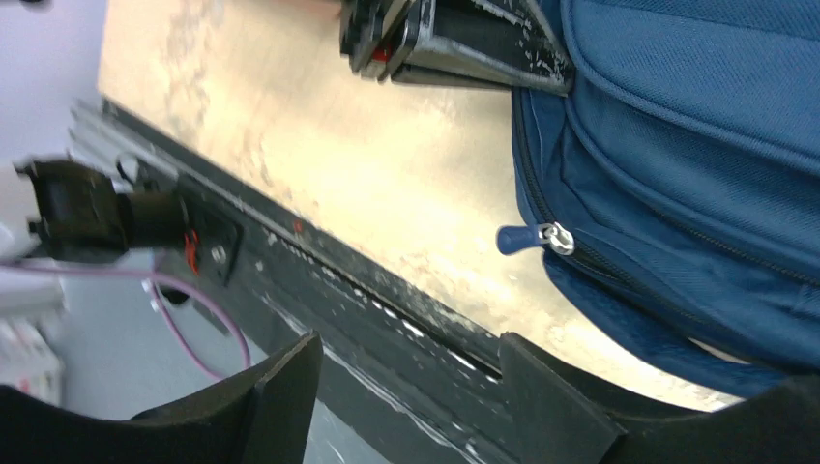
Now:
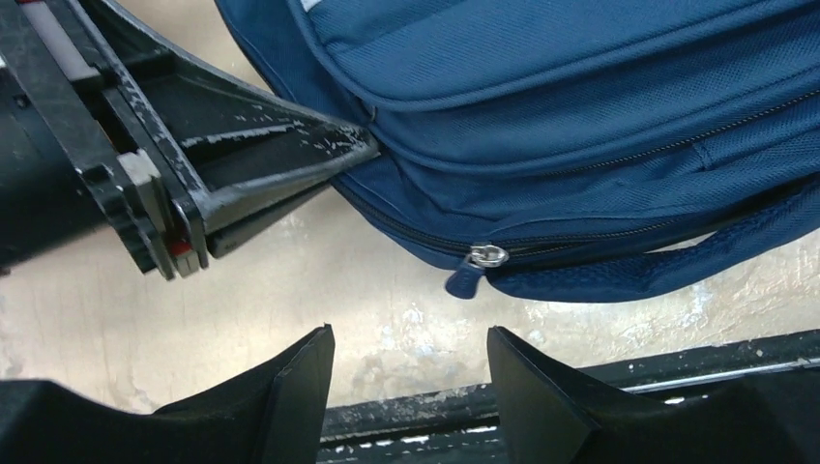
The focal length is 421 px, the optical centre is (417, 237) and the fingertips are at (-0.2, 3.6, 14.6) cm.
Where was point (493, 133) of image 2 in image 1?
[646, 149]
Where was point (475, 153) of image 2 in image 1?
[620, 154]
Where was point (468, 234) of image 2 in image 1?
[563, 212]
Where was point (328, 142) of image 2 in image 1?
[537, 57]
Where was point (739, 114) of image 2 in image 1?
out of view
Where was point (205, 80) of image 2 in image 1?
out of view
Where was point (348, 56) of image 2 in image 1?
[584, 5]
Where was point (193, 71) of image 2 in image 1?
out of view
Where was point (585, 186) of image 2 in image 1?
[683, 247]
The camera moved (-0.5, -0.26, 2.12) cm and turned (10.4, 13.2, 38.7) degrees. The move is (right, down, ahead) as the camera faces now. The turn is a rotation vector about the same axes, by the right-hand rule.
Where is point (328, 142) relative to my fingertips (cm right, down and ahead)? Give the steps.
Match in image 1: (537, 57)
Lens distortion: small
Without the rotation = (537, 57) rotated by (-10.4, -13.2, -38.7) degrees = (336, 136)
Shift in x = 336 − 328 = 8 px, too small to triangulate
Estimated depth ≈ 17.7 cm
Right of the camera = (x − centre x) × depth / focal length = (328 − 417) × 17.7 / 421 = -3.7 cm
Down from the camera = (y − centre y) × depth / focal length = (142 − 237) × 17.7 / 421 = -4.0 cm
Offset = (right, down, depth) − fingertips = (-3.7, -4.0, 17.7) − (-0.2, 3.6, 14.6) = (-3.5, -7.6, 3.1) cm
Is that point where the fingertips would close? no
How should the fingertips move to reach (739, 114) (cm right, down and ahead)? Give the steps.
Match in image 1: out of view, so can't triangulate
Estimated depth ≈ 14.1 cm
Right of the camera ≈ 11.0 cm
Down from the camera ≈ -4.2 cm
Offset = (right, down, depth) − fingertips = (11.0, -4.2, 14.1) − (-0.2, 3.6, 14.6) = (11.2, -7.8, -0.5) cm
Is that point where the fingertips would close? no
